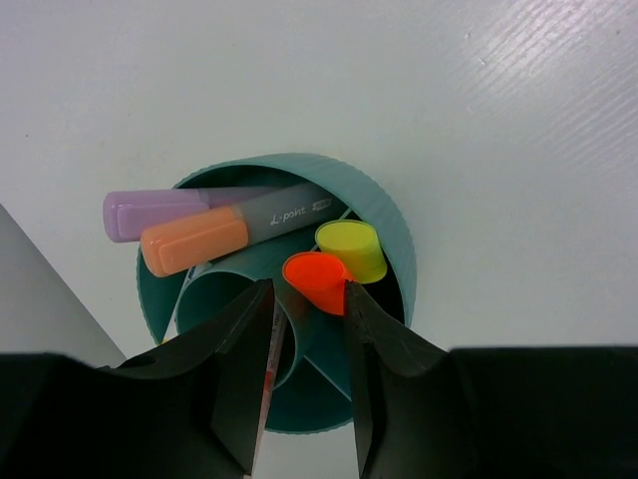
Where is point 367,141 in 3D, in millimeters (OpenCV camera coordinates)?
(28, -63, 249)

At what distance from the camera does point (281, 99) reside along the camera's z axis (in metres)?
0.26

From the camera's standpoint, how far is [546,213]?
228 mm

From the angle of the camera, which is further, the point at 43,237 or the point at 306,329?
the point at 43,237

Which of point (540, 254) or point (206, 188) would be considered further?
point (540, 254)

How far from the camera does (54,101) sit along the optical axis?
0.32 m

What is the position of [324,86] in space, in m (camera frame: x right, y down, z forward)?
(0.001, -0.097, 0.248)

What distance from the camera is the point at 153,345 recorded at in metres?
0.35

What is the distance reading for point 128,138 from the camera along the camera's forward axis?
0.998 ft

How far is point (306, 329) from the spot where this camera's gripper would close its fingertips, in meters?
0.04

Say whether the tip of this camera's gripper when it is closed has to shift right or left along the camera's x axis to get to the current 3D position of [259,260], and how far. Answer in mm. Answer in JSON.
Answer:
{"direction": "left", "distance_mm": 22}

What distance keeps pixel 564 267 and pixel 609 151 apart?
0.229ft

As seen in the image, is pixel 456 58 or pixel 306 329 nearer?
pixel 306 329

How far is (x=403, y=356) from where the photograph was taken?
7.5cm

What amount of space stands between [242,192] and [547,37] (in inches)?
7.12

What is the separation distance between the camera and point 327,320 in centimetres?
20.4

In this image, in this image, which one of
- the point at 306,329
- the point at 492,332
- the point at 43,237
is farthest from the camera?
the point at 43,237

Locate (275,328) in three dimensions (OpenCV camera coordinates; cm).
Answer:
(-2.1, 3.9, 17.1)

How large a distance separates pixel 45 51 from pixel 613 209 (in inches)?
16.32

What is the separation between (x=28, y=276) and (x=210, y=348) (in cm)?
45.1

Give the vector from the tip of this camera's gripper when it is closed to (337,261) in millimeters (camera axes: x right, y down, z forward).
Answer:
(12, -10, 4)

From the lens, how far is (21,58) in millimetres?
315

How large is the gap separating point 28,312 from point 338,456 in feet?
1.13

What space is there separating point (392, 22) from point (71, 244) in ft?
1.08

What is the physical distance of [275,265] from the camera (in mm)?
176

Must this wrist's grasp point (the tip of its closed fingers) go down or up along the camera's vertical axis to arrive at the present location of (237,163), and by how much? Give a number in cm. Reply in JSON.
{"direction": "up", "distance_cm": 5.3}

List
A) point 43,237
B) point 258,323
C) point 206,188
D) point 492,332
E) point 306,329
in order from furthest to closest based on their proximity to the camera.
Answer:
point 43,237
point 492,332
point 206,188
point 306,329
point 258,323
